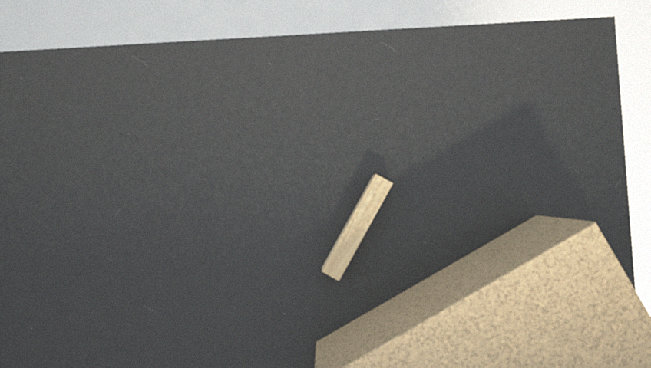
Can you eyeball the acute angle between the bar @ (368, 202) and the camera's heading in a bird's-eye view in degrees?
28°

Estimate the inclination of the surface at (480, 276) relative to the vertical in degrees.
0°

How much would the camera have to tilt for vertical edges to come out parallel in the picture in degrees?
89°

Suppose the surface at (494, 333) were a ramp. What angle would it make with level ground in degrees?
0°

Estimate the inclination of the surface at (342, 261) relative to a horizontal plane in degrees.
0°

